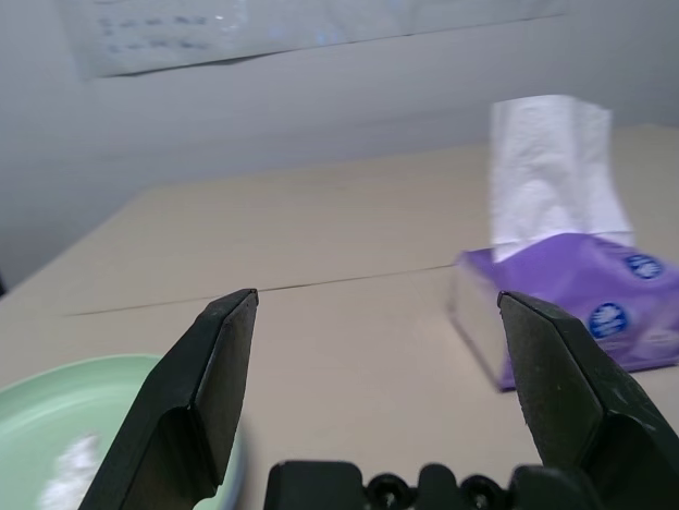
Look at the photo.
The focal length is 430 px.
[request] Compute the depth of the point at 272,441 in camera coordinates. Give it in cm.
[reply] 25.3
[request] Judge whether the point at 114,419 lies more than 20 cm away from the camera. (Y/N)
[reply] Y
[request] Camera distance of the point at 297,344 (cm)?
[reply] 34.2
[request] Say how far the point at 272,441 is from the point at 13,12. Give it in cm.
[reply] 142.6
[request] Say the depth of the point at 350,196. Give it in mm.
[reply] 728
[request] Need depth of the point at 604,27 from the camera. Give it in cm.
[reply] 125.3
